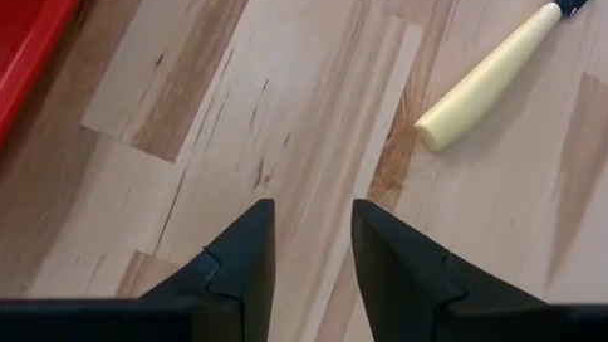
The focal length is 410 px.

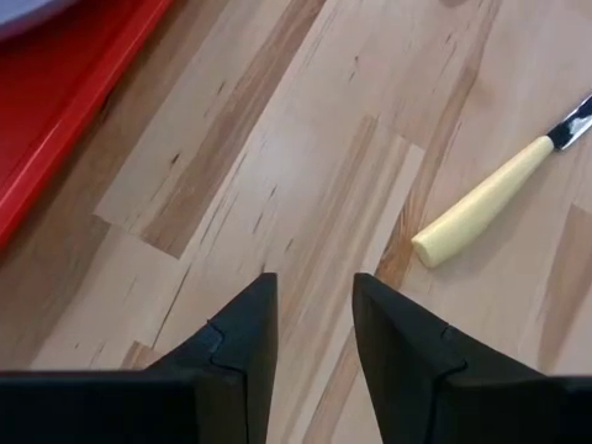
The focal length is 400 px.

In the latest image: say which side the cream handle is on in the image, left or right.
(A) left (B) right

(B) right

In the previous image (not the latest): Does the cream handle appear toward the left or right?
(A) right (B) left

(A) right

